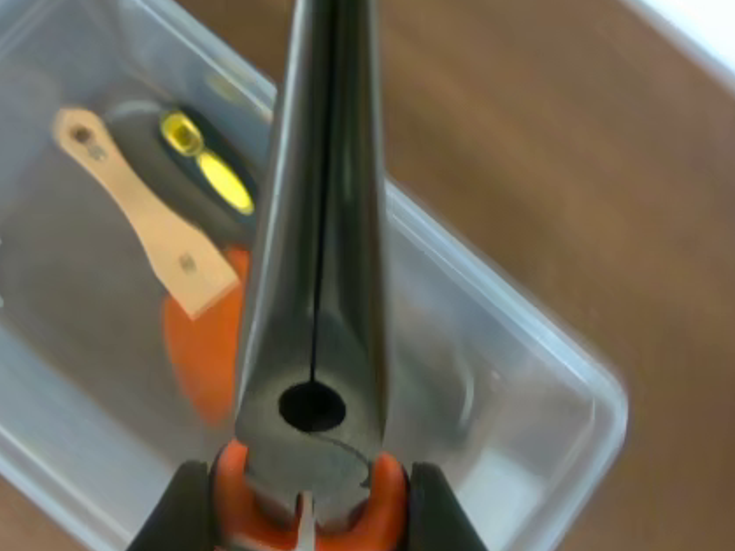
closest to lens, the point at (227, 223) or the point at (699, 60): point at (227, 223)
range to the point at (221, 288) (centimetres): 30
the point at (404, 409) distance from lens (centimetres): 33
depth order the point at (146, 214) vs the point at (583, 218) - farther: point at (583, 218)
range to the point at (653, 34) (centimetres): 39
